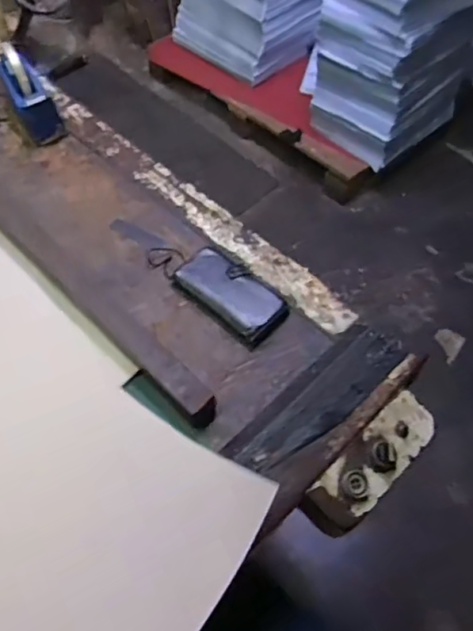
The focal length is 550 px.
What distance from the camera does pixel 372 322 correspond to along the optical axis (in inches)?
71.29

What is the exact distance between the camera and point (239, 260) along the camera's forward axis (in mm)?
805

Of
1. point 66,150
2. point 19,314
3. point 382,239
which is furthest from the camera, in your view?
point 382,239

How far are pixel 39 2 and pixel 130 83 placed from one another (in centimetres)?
139.4

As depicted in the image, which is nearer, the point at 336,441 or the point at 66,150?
the point at 336,441

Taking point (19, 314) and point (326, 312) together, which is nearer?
point (326, 312)

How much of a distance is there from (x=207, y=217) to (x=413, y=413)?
41.1 centimetres

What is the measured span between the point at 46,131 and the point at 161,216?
270 mm

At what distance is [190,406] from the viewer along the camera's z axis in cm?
63.4

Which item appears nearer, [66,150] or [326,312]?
[326,312]

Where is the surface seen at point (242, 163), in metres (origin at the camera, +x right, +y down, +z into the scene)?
(0.022, -0.600, 2.148)

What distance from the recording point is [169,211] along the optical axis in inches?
33.77

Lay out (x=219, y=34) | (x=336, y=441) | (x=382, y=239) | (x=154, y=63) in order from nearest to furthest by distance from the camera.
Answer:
1. (x=336, y=441)
2. (x=382, y=239)
3. (x=219, y=34)
4. (x=154, y=63)

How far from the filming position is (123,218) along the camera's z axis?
0.844 meters

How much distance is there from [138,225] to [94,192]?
10.2 cm

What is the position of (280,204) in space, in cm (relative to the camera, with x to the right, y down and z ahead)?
(17.4, -44.0, 215.4)

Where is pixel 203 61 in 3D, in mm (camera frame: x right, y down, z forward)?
(-146, -1120, 2377)

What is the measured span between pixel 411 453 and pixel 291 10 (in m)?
1.786

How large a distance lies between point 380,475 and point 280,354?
0.189 m

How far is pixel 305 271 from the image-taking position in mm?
784

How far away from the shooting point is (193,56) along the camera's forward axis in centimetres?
241.8

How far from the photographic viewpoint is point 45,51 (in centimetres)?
251.7

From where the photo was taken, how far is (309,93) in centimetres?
208.9
